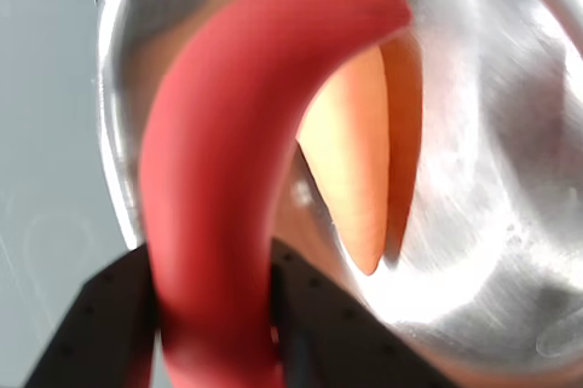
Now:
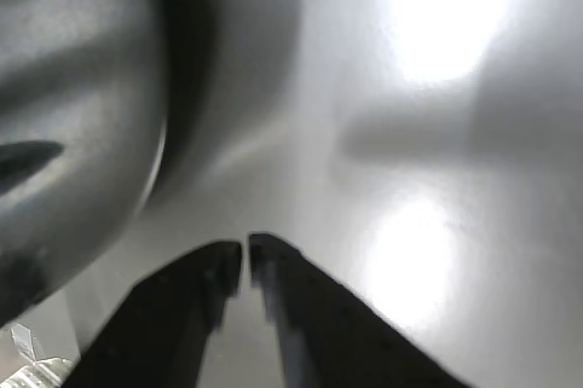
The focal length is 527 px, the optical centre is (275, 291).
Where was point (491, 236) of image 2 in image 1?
out of view
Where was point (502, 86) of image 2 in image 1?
out of view
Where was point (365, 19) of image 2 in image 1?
out of view
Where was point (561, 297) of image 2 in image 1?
out of view
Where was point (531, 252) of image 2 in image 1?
out of view
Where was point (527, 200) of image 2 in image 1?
out of view
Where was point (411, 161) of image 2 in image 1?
out of view
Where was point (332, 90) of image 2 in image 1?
out of view
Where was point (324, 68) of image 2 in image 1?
out of view
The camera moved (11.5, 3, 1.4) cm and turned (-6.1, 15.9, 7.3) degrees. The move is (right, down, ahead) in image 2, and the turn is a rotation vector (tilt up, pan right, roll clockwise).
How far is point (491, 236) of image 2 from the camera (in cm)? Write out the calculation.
Same point in image 1: out of view, so can't triangulate
Depth: about 12.6 cm
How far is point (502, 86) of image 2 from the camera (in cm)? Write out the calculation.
Same point in image 1: out of view, so can't triangulate
Depth: about 10.0 cm
